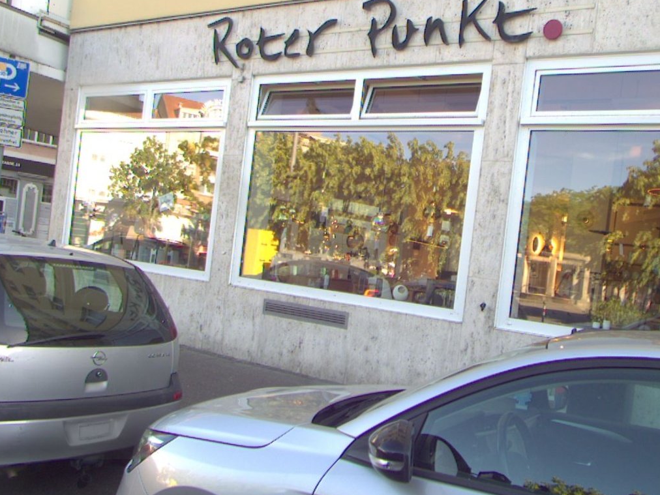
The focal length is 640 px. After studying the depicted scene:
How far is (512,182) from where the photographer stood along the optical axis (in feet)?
20.6

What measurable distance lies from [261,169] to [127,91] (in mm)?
2657

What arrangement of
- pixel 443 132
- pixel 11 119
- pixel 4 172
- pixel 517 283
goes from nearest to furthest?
1. pixel 517 283
2. pixel 443 132
3. pixel 11 119
4. pixel 4 172

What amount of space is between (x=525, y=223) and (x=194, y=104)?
8.18 meters

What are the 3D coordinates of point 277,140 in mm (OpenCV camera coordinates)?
(-686, -1377, 8821)

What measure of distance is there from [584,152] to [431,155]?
2830mm

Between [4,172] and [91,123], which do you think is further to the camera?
[4,172]

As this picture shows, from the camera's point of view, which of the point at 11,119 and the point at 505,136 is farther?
the point at 11,119

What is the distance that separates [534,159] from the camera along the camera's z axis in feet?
21.9

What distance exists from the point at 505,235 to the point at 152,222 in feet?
18.5

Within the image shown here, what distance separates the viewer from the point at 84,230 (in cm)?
1071

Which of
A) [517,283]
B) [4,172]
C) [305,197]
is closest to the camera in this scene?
[517,283]

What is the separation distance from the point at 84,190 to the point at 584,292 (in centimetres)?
851

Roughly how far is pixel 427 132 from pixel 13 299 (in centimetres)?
456

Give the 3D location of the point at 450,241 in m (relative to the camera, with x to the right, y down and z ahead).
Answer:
(5.07, -0.24, 26.49)

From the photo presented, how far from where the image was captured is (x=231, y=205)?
27.7 ft

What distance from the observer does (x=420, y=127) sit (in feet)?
22.9

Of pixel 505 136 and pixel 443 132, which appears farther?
pixel 443 132

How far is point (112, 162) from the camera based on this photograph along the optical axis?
11119 mm

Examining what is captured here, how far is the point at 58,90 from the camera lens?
11343mm

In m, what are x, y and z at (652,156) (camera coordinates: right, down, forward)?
(4.80, -1.31, 9.29)

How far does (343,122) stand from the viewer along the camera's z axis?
753cm

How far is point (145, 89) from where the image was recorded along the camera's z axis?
31.7ft
